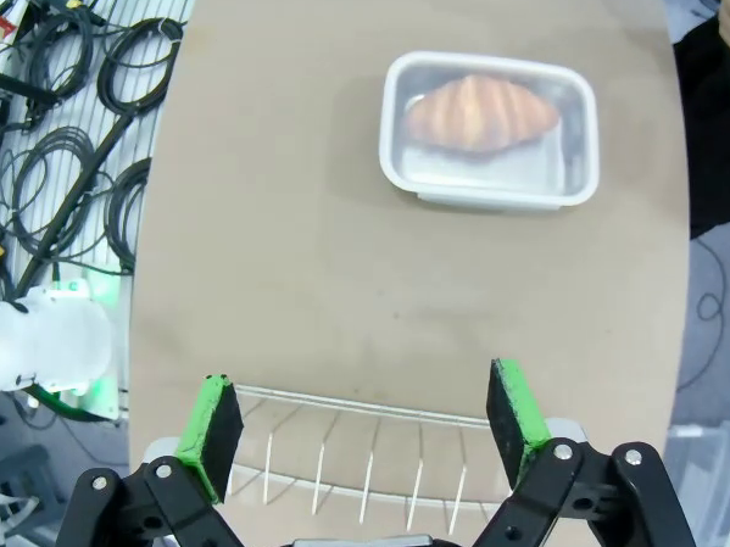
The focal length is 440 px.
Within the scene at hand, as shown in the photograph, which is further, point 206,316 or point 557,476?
point 206,316

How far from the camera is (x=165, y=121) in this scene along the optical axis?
1.586 feet

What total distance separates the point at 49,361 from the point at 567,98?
706 millimetres

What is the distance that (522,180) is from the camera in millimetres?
410

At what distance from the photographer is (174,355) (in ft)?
1.481

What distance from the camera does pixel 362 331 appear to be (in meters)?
0.424

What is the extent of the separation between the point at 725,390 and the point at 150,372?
158.9 centimetres

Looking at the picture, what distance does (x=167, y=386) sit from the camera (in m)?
0.449

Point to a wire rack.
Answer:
(362, 465)

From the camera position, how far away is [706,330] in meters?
1.118

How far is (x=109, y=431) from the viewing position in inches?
55.53

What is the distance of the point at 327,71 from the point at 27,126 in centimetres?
64.1

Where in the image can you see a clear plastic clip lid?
(489, 128)

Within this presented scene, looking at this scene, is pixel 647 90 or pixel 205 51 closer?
pixel 647 90

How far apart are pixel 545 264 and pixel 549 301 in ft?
0.115

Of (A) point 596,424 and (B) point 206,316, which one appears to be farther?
(B) point 206,316

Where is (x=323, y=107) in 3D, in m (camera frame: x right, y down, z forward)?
(-0.046, -0.179, 0.456)

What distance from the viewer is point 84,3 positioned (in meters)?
0.660

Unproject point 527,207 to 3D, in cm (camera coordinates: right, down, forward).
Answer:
(15.3, -6.3, 39.8)
